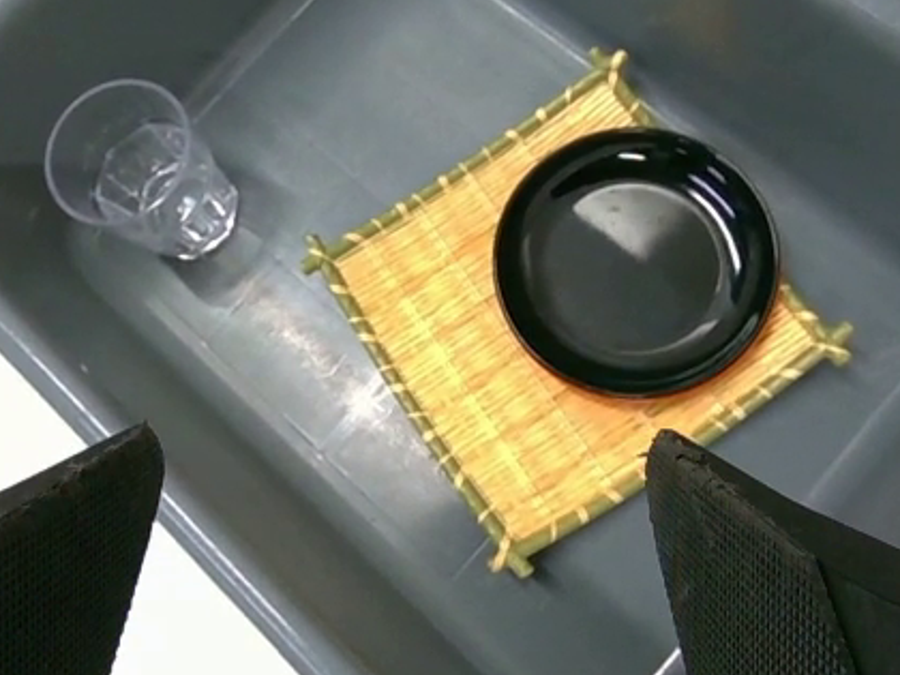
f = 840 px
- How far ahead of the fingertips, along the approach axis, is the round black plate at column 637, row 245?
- I'd say 0.261 m.
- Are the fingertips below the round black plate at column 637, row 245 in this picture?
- Yes.
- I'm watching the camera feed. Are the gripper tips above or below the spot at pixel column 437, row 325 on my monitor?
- In the 2D image, the gripper tips are below the spot at pixel column 437, row 325.
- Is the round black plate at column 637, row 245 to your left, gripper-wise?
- No.
